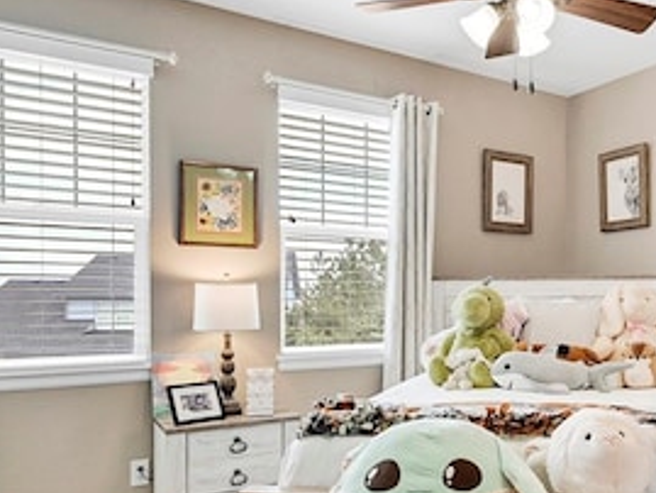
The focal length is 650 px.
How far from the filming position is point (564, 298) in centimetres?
333

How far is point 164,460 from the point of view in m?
3.11

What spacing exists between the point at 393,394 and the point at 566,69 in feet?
8.58

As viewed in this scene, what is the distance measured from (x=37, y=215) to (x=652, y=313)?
2.85 meters

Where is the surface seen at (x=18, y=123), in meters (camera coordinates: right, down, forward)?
(-1.28, -0.51, 3.32)

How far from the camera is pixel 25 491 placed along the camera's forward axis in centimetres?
319

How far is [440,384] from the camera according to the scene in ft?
9.19

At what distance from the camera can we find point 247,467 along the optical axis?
3176 mm

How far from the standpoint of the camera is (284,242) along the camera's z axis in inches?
147

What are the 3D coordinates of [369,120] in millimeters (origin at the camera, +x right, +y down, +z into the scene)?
(286, -728, 3968)

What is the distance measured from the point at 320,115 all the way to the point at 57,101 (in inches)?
49.3

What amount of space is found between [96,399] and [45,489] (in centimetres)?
43

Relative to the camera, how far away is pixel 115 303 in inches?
135

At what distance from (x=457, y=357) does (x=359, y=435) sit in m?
1.03

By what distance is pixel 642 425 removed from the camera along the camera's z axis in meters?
1.49

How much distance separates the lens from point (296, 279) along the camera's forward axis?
12.4 feet

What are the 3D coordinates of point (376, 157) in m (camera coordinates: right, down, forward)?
(0.33, -0.52, 4.01)

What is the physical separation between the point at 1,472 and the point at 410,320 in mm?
2034

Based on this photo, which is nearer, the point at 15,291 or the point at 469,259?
the point at 15,291

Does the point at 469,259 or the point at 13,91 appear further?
the point at 469,259

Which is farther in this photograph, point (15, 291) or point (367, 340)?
point (367, 340)
